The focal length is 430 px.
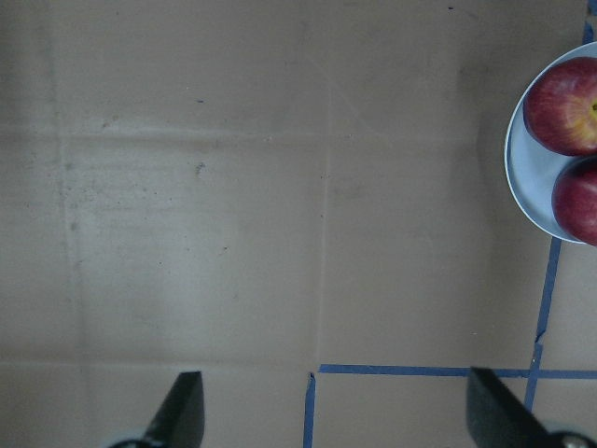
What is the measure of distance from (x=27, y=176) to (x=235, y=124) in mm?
207

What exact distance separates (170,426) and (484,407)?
0.299 ft

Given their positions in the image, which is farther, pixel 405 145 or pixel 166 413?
pixel 405 145

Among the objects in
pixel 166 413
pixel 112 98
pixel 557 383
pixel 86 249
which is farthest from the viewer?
pixel 557 383

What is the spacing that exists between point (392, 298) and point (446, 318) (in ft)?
0.200

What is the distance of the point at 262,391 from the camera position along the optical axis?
0.463m

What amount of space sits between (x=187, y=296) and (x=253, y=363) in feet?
0.326

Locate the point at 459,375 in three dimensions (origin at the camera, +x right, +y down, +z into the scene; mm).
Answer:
(169, 161, 460)

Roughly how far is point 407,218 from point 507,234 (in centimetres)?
10.2

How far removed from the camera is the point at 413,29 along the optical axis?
15.30 inches

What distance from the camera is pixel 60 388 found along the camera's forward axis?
462mm

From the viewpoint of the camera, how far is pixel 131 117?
404 millimetres

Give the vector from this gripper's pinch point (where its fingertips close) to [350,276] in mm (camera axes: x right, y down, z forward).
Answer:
(38, -5, 277)

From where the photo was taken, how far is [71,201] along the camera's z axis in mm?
420

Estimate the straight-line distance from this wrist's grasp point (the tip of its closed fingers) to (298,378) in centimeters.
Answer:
31.8

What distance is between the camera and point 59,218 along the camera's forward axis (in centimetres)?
42.4

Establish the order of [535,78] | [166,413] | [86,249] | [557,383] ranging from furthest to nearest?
1. [557,383]
2. [86,249]
3. [535,78]
4. [166,413]

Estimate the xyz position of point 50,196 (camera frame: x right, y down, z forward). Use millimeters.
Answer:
(-242, -27, 419)

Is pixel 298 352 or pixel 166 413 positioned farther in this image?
pixel 298 352

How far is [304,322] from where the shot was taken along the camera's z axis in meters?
0.447

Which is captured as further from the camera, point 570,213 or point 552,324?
point 552,324

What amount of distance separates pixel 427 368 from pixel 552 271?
161mm

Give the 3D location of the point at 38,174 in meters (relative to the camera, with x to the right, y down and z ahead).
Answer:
(-0.251, -0.048, 0.414)

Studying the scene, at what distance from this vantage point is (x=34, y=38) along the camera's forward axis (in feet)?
1.276

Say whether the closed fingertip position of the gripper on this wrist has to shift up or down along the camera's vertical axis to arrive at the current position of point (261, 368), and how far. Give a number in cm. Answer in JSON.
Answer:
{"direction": "down", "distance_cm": 9.4}

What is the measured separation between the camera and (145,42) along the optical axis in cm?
39.0

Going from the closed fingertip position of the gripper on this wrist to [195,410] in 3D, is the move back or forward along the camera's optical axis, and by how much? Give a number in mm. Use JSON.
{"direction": "back", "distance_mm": 24}
